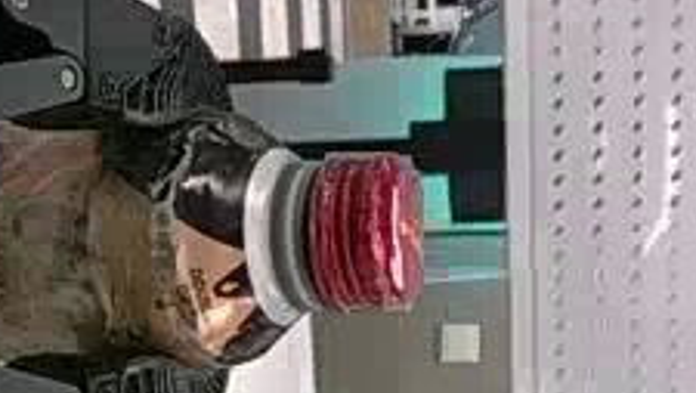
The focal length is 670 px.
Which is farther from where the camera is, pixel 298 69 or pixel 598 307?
pixel 298 69

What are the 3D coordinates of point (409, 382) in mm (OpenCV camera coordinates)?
(201, 597, 2118)

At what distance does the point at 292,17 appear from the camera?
477.4cm

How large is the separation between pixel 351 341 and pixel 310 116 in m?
0.742

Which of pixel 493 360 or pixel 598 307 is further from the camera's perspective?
pixel 493 360

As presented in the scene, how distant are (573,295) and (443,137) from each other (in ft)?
3.060

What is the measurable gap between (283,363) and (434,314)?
74.6 centimetres

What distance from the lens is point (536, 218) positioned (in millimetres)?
414

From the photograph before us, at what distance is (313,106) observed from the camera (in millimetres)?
2240

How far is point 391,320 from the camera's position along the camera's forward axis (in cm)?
213.9

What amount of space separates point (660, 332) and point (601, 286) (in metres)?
0.052

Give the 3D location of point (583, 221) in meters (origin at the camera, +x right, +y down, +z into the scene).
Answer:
(0.150, 0.015, 0.410)

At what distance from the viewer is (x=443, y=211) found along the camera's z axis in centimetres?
213.5

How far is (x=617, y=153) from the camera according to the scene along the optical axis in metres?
0.403

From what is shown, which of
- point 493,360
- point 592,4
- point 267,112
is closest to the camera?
point 592,4

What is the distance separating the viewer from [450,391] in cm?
208.2

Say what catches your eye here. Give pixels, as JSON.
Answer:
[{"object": "bottle", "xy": [366, 233]}]

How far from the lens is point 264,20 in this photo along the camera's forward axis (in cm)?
406.8
